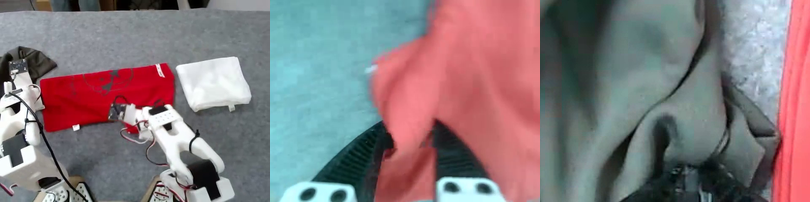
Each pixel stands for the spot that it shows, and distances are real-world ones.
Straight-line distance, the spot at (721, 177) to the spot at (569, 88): 4 cm.
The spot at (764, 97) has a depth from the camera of 12 cm.
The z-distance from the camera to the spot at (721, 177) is 11 cm.
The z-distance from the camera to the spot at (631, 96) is 11 cm.
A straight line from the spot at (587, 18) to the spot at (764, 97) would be 5 cm long.
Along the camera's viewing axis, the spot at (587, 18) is 11 cm out.
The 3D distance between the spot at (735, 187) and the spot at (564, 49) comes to 5 cm.
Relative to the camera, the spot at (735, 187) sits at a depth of 11 cm.
